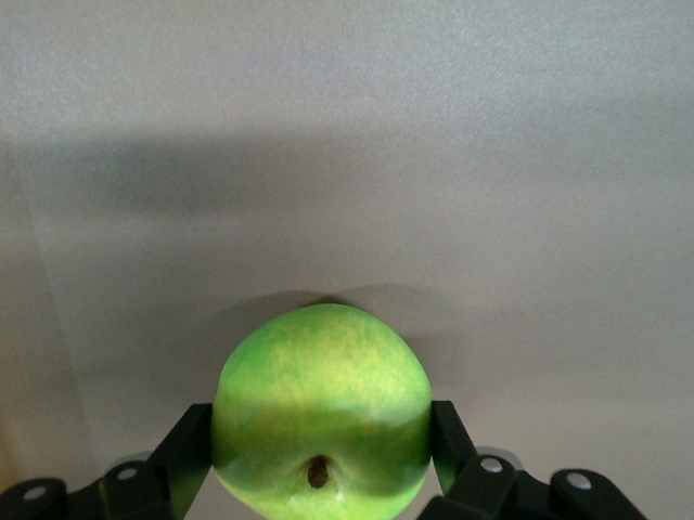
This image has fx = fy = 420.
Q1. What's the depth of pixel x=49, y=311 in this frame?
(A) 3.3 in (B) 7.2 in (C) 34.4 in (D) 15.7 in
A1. (B) 7.2 in

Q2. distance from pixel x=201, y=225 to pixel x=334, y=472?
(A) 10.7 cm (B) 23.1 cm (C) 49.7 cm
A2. (A) 10.7 cm

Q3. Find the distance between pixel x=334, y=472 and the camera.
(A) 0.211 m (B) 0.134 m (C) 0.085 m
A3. (B) 0.134 m

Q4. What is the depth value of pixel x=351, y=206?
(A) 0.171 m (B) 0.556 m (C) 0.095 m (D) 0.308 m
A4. (A) 0.171 m

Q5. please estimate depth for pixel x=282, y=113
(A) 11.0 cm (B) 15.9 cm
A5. (B) 15.9 cm

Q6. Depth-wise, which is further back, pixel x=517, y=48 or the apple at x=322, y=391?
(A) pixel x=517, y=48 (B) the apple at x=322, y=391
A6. (A) pixel x=517, y=48

